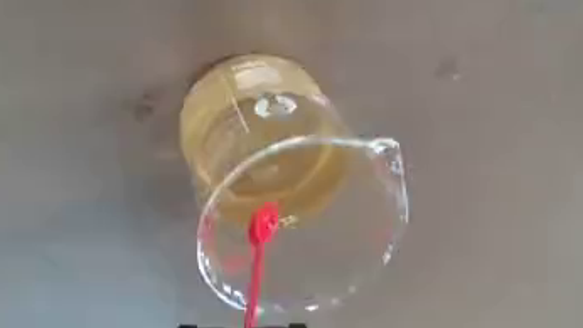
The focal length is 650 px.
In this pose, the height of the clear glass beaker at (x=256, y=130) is 91 millimetres.
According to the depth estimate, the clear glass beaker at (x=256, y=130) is 238 millimetres from the camera.
